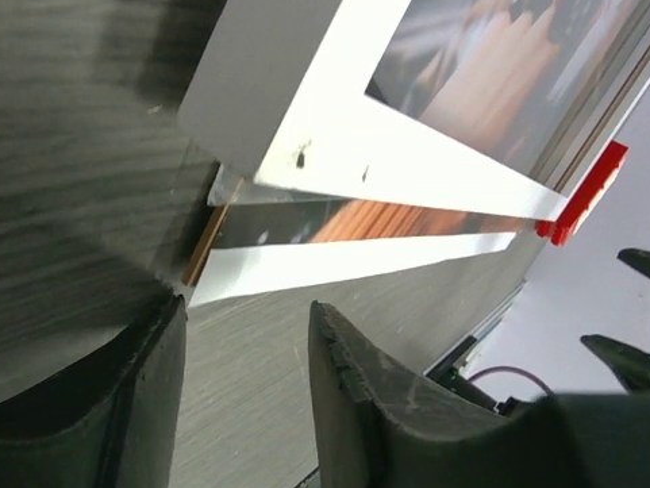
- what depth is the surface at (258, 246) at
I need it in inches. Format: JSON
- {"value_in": 6.2}
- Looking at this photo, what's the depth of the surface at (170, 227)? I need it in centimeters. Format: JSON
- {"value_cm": 12.9}
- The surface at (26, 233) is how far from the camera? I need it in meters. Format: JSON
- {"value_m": 0.096}
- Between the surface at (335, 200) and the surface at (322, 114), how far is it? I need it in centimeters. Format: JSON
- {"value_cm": 7.9}
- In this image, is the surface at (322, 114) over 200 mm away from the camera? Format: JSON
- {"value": false}
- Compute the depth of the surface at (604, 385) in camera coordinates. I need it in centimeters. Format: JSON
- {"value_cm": 86.5}
